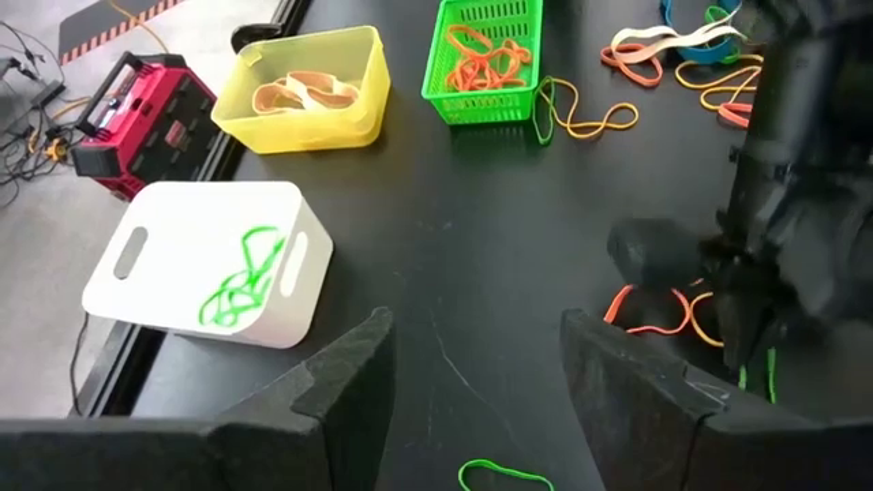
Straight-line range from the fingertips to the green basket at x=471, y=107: 37 cm.
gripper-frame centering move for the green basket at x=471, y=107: Right 2 cm, then up 4 cm.
